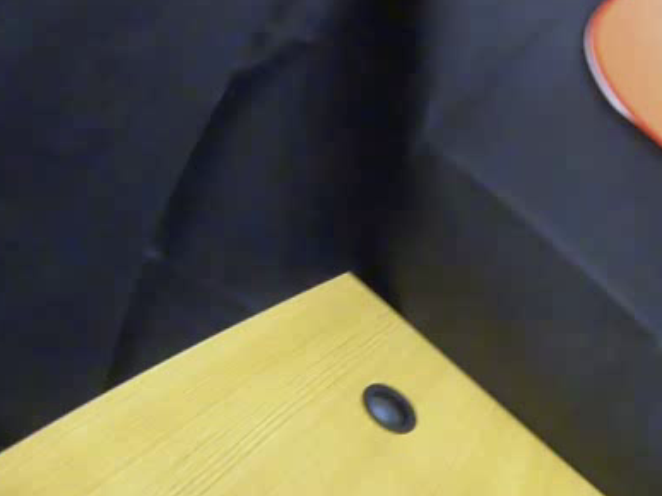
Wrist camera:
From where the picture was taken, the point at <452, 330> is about 20.2 inches away.
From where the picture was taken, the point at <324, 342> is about 17.4 inches away.
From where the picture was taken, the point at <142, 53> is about 18.0 inches away.
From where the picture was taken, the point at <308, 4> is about 19.4 inches away.
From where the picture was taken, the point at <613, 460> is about 17.5 inches away.
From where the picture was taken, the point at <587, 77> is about 16.7 inches away.
